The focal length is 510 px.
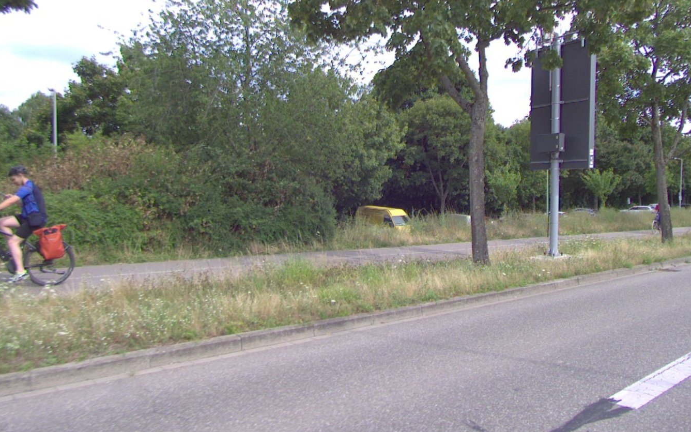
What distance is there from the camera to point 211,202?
524 inches

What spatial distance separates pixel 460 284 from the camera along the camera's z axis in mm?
8647

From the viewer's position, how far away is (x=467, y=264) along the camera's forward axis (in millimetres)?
10268

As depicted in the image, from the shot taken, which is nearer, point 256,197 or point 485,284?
point 485,284

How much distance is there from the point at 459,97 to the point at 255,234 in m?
6.25

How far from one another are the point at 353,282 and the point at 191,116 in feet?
39.3

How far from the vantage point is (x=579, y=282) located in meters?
10.6

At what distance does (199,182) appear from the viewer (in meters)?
13.1

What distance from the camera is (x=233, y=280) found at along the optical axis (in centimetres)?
789

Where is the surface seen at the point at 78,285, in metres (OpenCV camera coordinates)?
(-3.76, 0.94, 7.19)

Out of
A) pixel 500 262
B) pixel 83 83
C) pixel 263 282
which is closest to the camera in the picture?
pixel 263 282

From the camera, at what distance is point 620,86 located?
67.0ft

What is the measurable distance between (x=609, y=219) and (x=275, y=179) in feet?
66.0

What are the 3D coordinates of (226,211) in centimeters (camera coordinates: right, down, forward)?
(-324, -13, 1387)

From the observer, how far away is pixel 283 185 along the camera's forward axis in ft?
48.5

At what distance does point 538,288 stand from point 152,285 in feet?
22.4

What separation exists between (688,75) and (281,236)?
1719 centimetres

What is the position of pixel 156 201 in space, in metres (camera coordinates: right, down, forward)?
(-4.66, -0.35, 12.57)

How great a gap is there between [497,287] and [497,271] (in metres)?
0.68

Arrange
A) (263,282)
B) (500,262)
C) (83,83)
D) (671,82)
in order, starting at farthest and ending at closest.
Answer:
(83,83), (671,82), (500,262), (263,282)

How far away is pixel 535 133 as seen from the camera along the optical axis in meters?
14.0

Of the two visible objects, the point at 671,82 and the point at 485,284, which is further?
the point at 671,82
